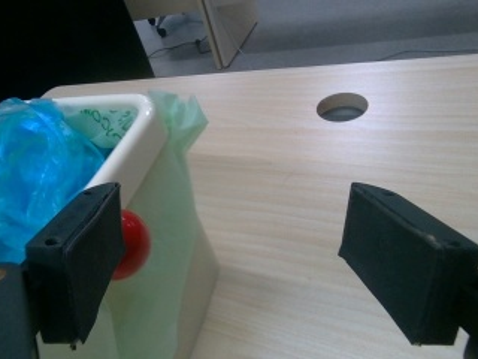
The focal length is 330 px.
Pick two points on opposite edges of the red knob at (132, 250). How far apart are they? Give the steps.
Real size: about 2.0 cm
Edge pixels: (130, 276), (137, 216)
Size in pixels = sqrt((137 - 130)^2 + (276 - 216)^2) = 60 px
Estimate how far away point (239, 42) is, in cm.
189.3
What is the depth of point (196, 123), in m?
0.185
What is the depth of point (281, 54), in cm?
172.4
